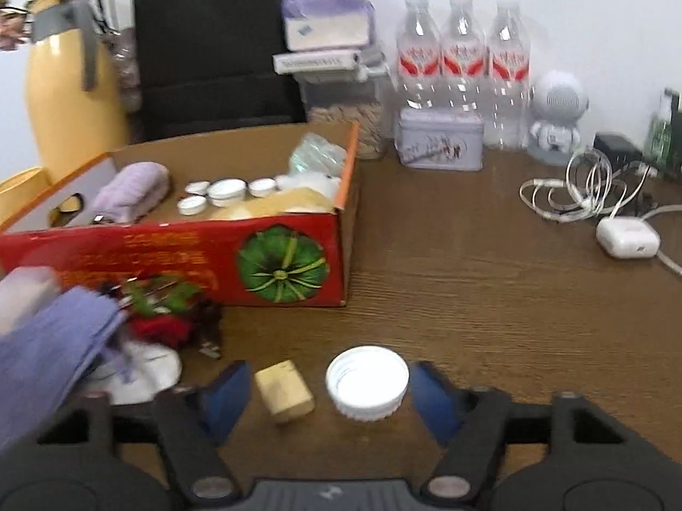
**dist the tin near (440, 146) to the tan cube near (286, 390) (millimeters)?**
360 mm

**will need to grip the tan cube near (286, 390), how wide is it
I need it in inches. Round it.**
1 in

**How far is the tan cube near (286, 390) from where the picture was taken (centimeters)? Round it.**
19 cm

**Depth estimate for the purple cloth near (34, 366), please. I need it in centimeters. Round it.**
18 cm

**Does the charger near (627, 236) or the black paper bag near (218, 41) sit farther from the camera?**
The black paper bag

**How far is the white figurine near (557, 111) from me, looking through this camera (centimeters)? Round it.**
44 cm

